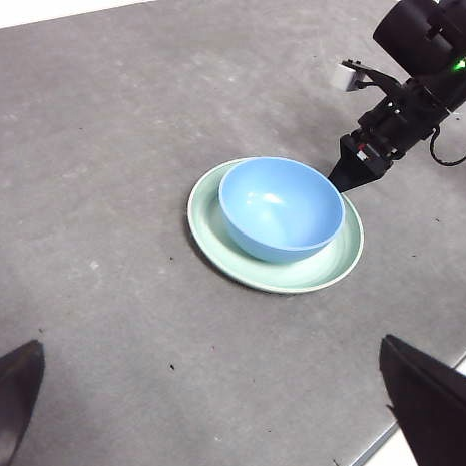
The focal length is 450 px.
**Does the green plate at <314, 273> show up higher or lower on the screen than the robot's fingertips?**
Higher.

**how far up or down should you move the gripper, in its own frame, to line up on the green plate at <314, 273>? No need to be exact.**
14 cm down.

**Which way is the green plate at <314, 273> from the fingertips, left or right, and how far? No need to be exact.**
11 cm to the right.

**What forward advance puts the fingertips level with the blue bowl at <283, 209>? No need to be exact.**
Approx. 41 cm.

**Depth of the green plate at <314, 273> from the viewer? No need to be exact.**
Approx. 50 cm.

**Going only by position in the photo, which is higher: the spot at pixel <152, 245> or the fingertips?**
The spot at pixel <152, 245>.

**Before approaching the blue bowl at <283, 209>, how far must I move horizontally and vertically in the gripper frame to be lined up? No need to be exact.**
8 cm to the right / 8 cm down.

